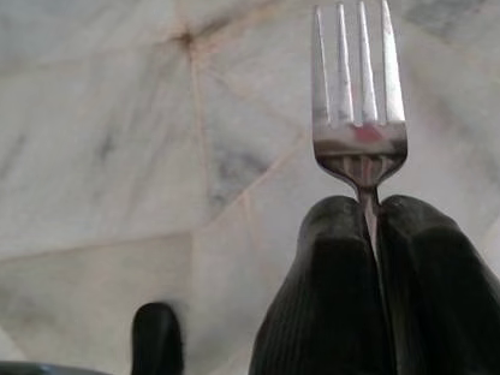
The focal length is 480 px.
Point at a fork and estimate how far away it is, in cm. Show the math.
Pixel: (361, 142)
Edges: (312, 131), (405, 128)
Span in the image = √((405 - 312)² + (131 - 128)²) = 93 px
Physical span ≈ 2.3 cm
Depth = focal length · physical span / span in the image = 480 · 2.3 / 93 = 11.9 cm
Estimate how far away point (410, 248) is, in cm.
7.3
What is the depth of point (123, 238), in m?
0.741
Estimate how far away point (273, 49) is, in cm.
76.9
